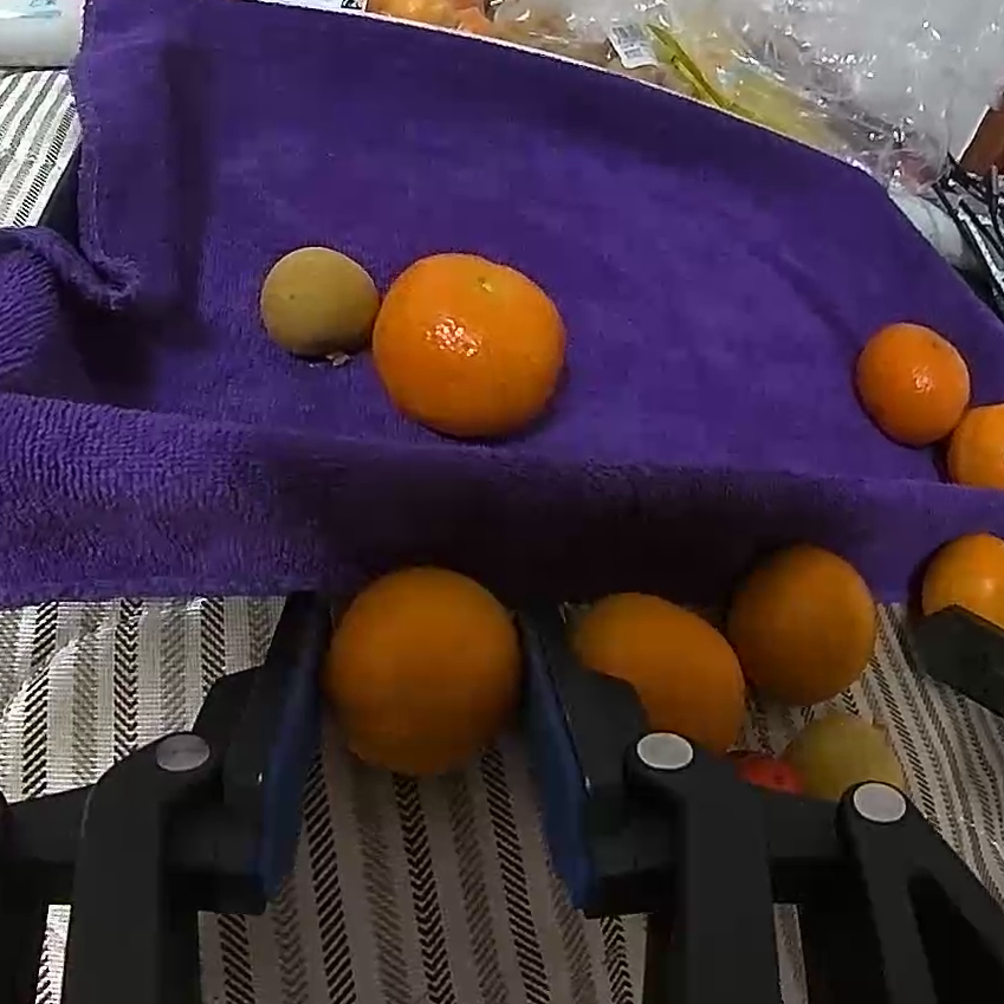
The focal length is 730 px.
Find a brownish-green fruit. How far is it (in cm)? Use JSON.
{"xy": [317, 302], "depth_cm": 15.2}
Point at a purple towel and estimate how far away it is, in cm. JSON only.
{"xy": [551, 177], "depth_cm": 25.5}
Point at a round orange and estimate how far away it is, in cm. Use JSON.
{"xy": [423, 668], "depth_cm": 10.1}
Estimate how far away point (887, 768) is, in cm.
10.9
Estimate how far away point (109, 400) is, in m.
0.133
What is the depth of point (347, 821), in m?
0.107
